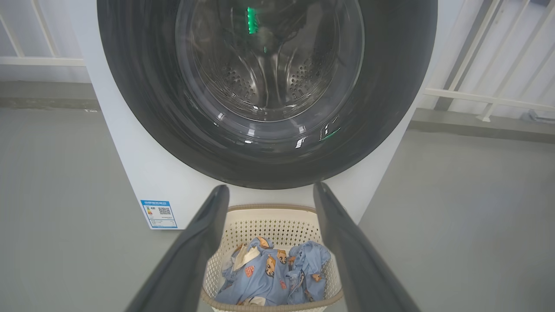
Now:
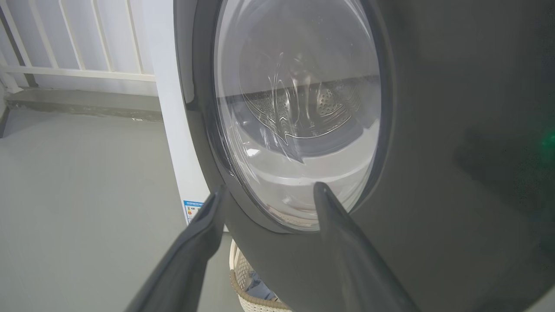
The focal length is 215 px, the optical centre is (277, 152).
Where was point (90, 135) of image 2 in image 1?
[36, 131]
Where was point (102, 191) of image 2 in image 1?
[50, 195]
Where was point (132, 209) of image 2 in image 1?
[85, 213]
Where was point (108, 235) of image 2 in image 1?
[57, 245]
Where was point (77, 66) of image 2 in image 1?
[14, 53]
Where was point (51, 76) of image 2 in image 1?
out of view
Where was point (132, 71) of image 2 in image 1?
[80, 56]
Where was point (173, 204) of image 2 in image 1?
[133, 204]
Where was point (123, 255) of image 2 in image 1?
[76, 267]
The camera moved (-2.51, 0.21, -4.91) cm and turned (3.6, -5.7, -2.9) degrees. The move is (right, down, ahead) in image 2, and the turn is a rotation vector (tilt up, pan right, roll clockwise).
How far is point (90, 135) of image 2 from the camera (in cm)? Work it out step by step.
Same point in image 1: (36, 131)
Lens distortion: too large to triangulate
Estimated depth ≈ 103.6 cm
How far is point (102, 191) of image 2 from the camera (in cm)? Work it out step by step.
Same point in image 1: (50, 195)
Lens distortion: too large to triangulate
Estimated depth ≈ 72.2 cm
